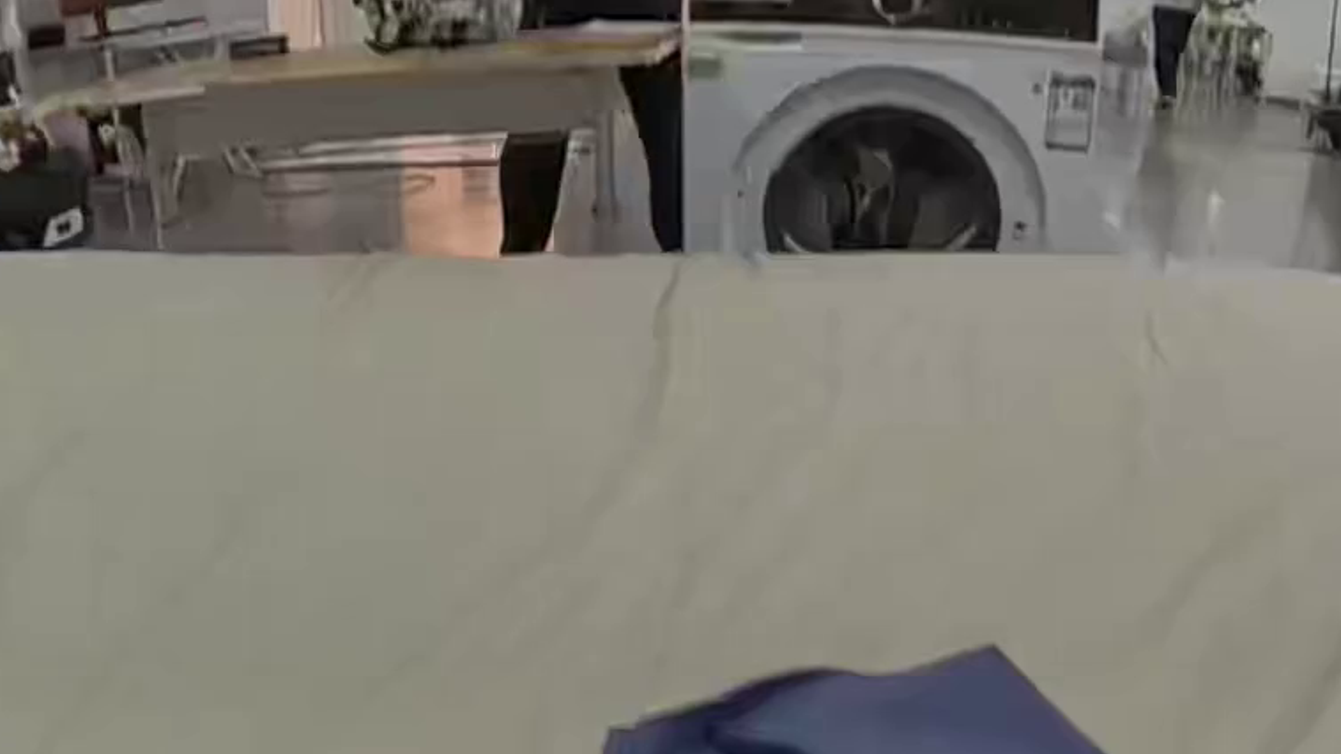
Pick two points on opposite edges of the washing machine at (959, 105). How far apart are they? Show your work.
True size ~ 59.9 cm
Opposite edges: (685, 105), (1108, 105)
Size in pixels = 1108 - 685 = 423 px
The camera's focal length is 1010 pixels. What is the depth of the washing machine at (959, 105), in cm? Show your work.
Depth = focal length * true size / size in pixels = 1010 * 59.9 / 423 = 143.0 cm
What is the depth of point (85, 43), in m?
4.296
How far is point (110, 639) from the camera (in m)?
0.374
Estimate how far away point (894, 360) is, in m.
0.664
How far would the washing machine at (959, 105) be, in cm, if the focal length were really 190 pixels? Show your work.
Depth = focal length * true size / size in pixels = 190 * 59.9 / 423 = 26.9 cm
